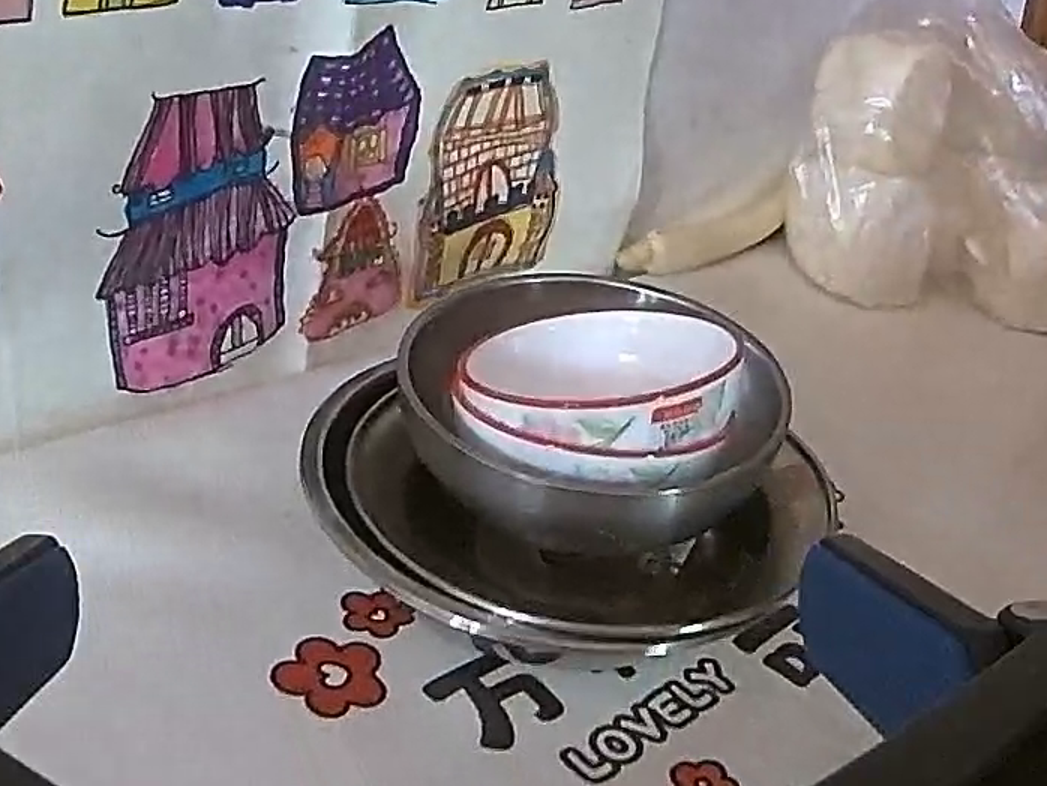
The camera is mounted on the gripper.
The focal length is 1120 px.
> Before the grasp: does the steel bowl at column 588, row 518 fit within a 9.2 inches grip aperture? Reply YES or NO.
YES
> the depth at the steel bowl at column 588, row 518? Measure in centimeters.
31.1 centimeters
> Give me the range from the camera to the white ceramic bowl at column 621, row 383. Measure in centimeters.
33.1 centimeters
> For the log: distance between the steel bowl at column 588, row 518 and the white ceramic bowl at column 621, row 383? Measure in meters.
0.043 meters
